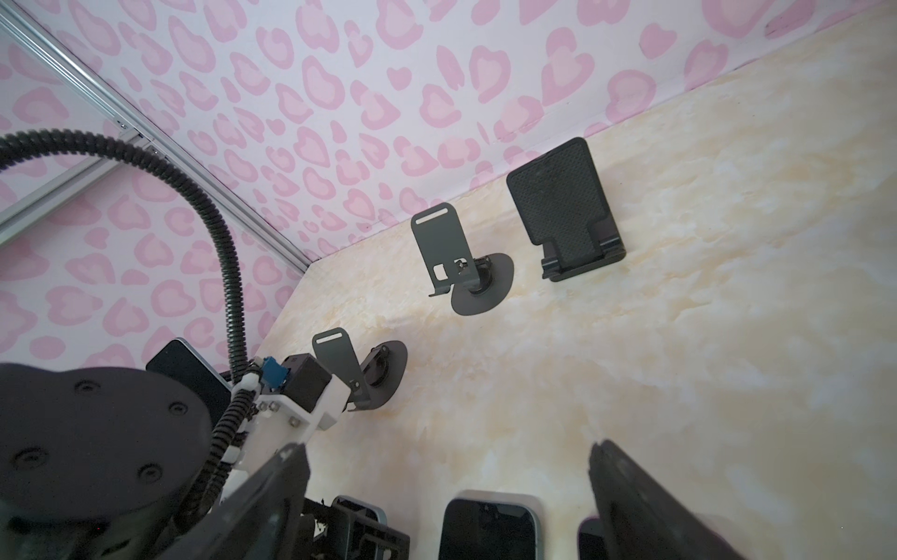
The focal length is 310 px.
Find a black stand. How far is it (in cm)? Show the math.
Position in the image: (459, 267)
Endpoints: (411, 224), (499, 302)
Span in pixels = sqrt((499 - 411)^2 + (302 - 224)^2) = 118 px
Real span: about 12.1 cm
Distance = focal length * real span / span in pixels = 310 * 12.1 / 118 = 31.8 cm
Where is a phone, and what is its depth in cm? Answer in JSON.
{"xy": [487, 529], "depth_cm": 20.5}
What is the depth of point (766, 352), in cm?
18.3
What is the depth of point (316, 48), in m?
0.460
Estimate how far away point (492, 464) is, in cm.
23.8
